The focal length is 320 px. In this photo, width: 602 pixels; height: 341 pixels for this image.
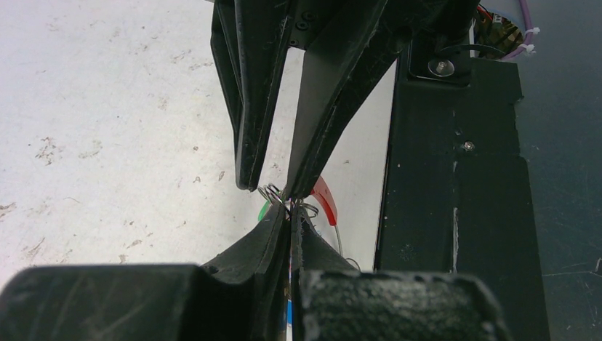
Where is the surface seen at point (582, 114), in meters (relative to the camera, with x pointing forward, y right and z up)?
(0.337, 0.304, 0.060)

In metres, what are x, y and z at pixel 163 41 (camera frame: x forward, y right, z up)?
(0.410, -0.180, 0.169)

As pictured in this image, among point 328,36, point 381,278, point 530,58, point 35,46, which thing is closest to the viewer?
point 381,278

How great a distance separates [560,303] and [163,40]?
1.650ft

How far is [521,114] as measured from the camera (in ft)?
1.112

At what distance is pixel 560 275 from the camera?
258mm

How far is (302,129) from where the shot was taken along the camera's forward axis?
5.17 inches

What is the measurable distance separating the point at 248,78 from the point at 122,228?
24.3 cm

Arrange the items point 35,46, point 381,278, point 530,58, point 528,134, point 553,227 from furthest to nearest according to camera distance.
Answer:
1. point 35,46
2. point 530,58
3. point 528,134
4. point 553,227
5. point 381,278

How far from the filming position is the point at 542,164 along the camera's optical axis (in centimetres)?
30.9

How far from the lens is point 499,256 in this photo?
26.7 centimetres

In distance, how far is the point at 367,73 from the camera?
118 millimetres

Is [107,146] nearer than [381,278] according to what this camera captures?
No

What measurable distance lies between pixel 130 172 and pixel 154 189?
3.5cm

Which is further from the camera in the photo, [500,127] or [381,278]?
[500,127]

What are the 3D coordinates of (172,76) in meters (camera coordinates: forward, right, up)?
(0.378, -0.154, 0.113)

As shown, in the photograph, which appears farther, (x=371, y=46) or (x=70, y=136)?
(x=70, y=136)

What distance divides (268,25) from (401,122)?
263mm

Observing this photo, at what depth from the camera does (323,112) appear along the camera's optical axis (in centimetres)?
12.2

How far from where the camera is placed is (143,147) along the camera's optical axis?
329 mm

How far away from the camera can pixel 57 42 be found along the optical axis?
0.413 m

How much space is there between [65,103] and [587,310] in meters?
0.547

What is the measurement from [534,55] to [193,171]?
0.421 metres
